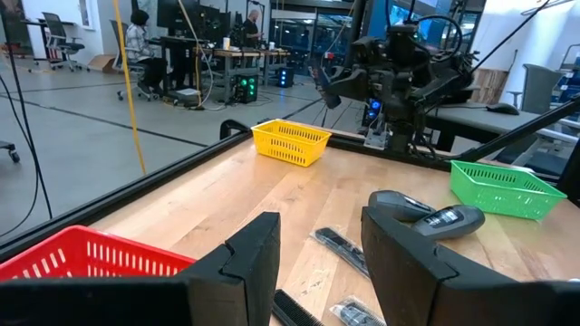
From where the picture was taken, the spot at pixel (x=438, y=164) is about 696 mm away.
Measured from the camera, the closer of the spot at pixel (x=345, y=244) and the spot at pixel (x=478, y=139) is the spot at pixel (x=345, y=244).
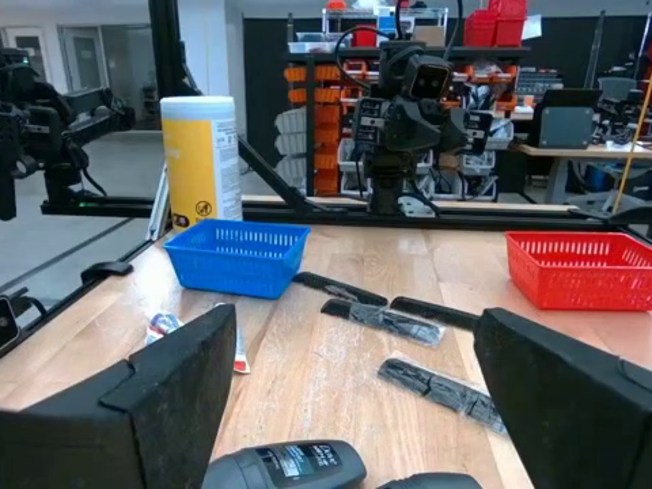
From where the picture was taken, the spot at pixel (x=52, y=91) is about 723 mm away.
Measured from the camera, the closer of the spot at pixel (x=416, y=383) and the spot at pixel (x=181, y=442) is the spot at pixel (x=181, y=442).
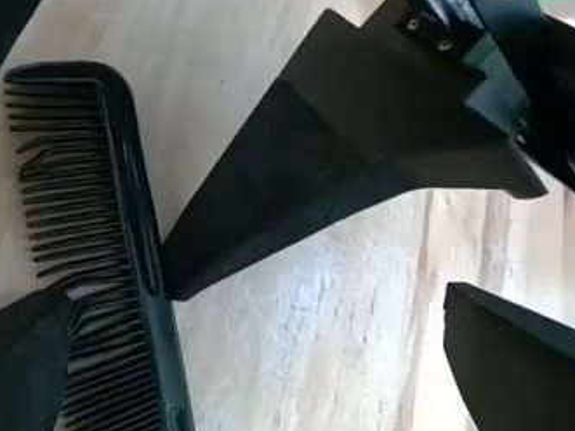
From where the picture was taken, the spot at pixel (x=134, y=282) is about 127 mm away.
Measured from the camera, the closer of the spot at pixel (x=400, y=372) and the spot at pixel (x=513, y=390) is the spot at pixel (x=513, y=390).
